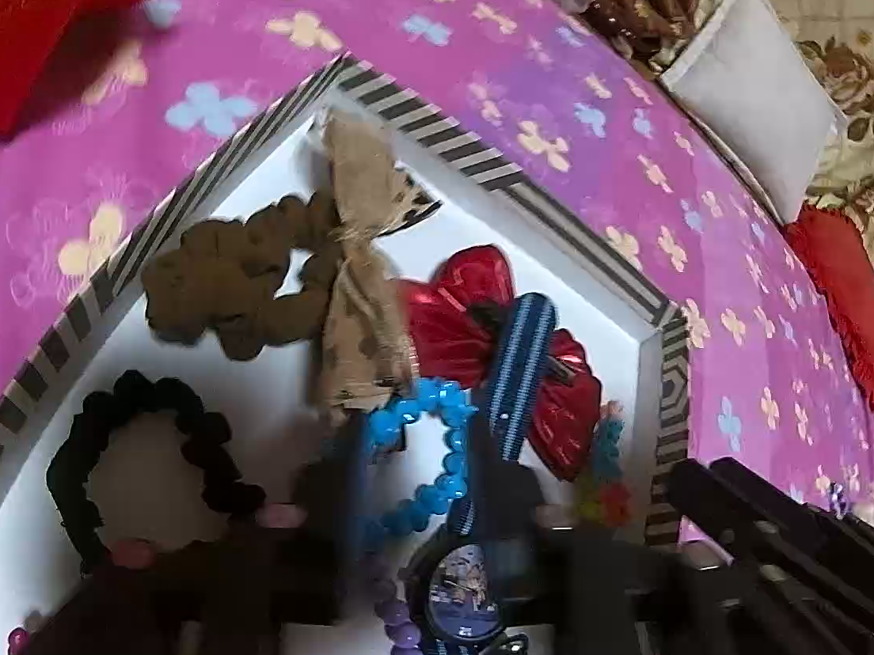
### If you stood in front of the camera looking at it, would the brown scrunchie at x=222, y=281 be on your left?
No.

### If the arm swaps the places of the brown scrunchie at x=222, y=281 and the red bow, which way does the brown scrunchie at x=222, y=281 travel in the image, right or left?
Right.

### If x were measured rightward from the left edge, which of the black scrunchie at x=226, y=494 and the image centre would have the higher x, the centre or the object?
The centre.

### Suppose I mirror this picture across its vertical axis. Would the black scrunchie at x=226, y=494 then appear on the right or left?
Right.

